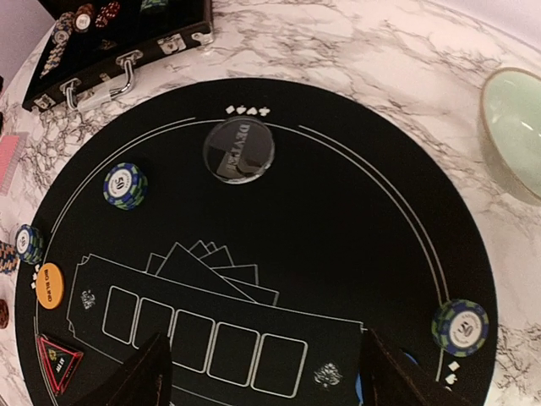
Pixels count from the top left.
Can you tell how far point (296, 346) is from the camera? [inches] It's 7.5 inches away.
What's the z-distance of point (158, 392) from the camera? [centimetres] 7.9 centimetres, roughly.
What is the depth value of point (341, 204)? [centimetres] Depth: 21.7 centimetres.
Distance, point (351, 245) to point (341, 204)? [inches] Approximately 1.3 inches.
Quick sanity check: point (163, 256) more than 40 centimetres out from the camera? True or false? false
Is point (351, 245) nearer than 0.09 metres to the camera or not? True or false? false
